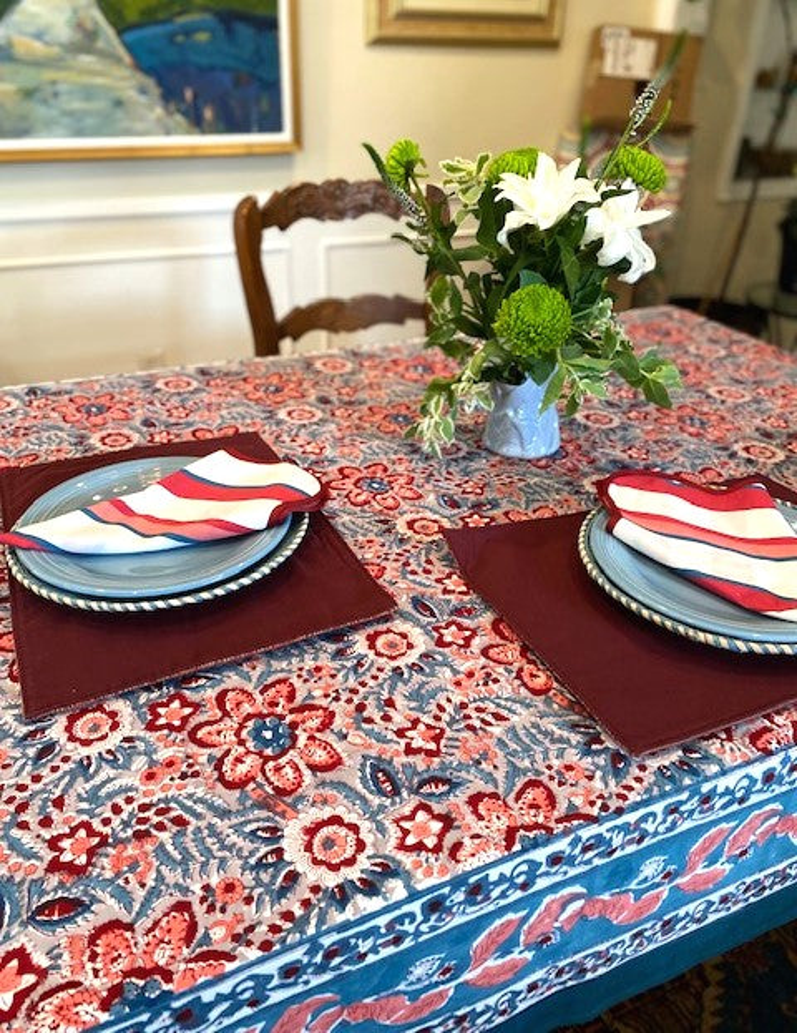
* **the blue and white ceramic vase est. width:** 3 inches.
* **the blue ceramic plate at column 170, row 600 max extent:** 9 inches.
* **more remote of the blue and white ceramic vase and the blue ceramic plate at column 170, row 600:** The blue and white ceramic vase.
